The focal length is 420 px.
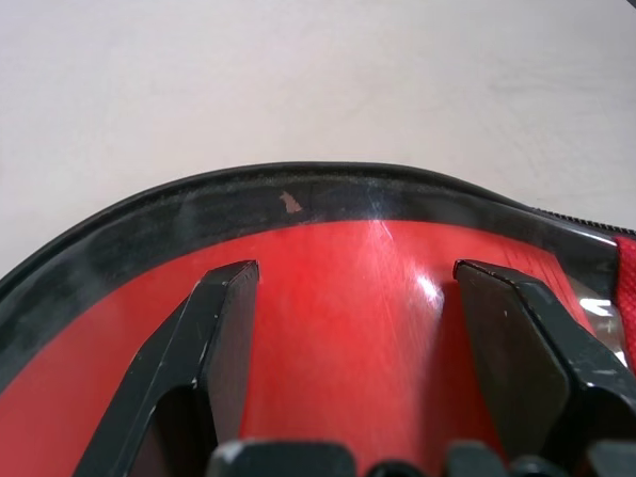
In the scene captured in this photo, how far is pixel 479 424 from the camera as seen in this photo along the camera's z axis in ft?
0.288

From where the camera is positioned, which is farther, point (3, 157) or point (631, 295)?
point (3, 157)

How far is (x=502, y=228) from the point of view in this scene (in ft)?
0.376

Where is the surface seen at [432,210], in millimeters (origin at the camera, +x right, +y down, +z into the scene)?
(32, -8, 118)

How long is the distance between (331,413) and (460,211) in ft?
0.210

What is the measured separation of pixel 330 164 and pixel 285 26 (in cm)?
12.0

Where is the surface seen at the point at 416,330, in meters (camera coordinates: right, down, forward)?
(0.024, 0.022, 0.102)

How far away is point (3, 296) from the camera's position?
0.108 meters

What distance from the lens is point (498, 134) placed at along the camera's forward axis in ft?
0.498

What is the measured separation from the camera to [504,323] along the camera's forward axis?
76 millimetres

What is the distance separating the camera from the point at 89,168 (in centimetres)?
15.3

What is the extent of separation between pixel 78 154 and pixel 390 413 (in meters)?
0.143

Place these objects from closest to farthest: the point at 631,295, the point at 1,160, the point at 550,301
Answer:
the point at 550,301 → the point at 631,295 → the point at 1,160

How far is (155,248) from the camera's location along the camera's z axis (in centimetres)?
11.8

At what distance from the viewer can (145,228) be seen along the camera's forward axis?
118mm

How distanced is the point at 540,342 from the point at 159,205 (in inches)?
3.94

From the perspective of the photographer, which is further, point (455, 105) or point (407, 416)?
point (455, 105)

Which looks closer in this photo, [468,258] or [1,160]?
[468,258]

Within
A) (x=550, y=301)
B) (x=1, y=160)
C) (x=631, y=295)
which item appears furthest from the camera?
(x=1, y=160)

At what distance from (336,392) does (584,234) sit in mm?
75

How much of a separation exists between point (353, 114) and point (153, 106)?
0.083 m

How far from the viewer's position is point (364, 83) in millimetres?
173

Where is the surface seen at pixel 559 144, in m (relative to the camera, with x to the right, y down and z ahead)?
(0.086, -0.034, 0.147)
